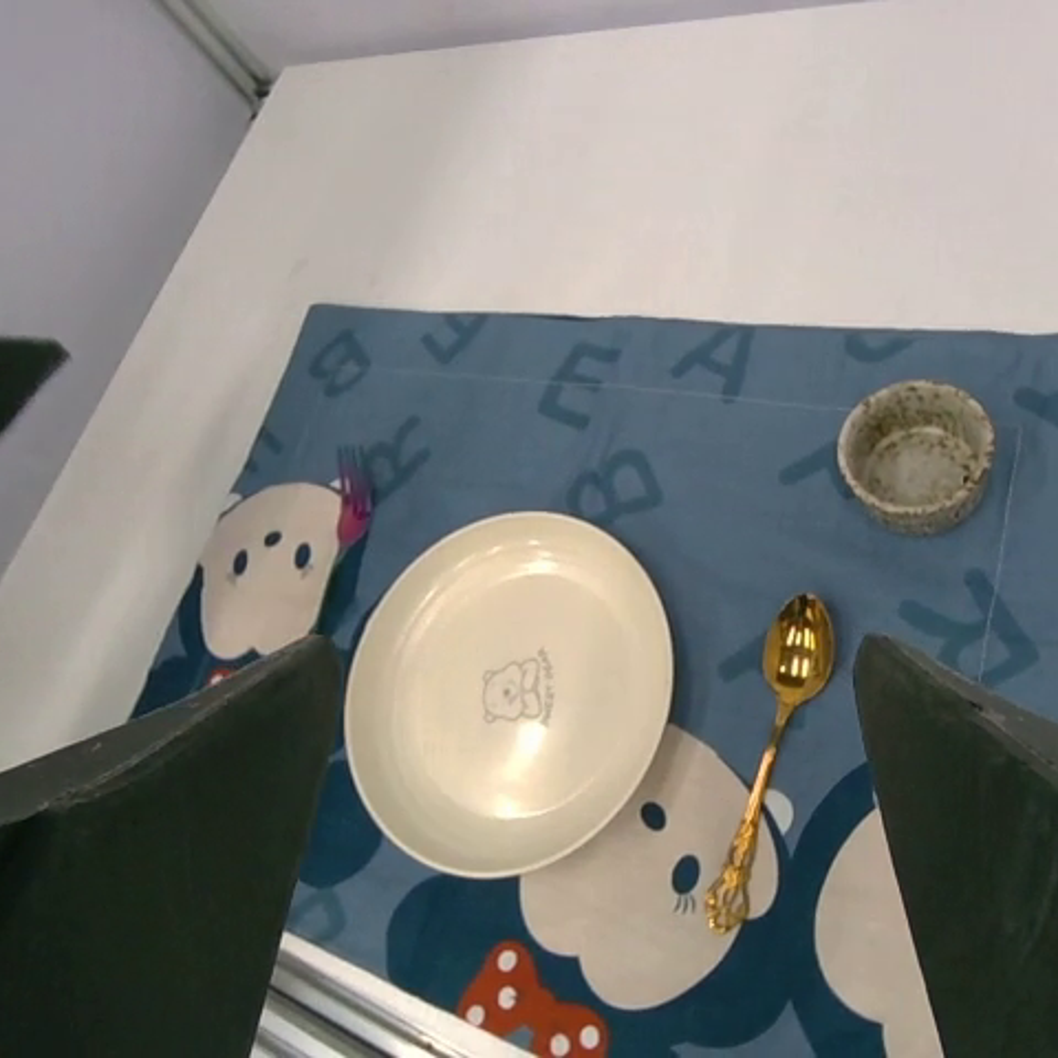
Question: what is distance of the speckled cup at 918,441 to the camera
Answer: 45cm

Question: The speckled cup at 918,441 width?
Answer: 7cm

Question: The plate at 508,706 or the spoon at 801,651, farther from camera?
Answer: The plate

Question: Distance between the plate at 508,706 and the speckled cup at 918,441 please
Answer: 26cm

